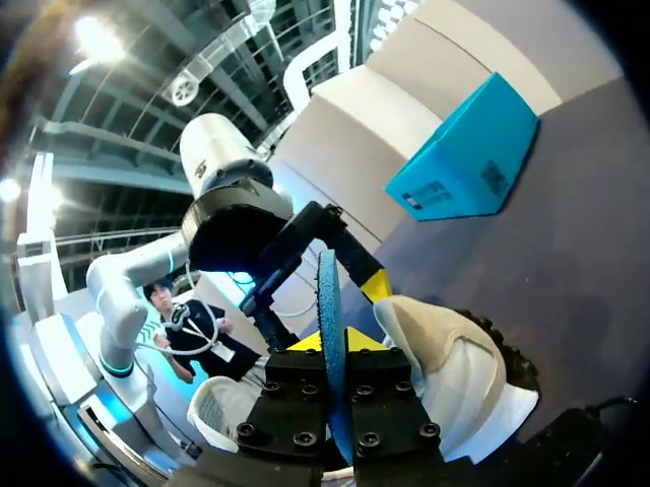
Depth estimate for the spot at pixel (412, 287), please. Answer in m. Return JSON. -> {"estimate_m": 0.35}
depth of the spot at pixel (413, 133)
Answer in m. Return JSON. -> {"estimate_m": 1.50}
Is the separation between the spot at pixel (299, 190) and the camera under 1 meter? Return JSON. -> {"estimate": false}
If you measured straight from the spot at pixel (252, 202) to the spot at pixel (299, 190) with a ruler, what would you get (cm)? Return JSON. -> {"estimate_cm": 186}
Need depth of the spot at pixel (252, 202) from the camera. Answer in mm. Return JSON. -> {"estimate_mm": 144}
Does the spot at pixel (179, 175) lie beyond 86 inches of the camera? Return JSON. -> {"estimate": true}
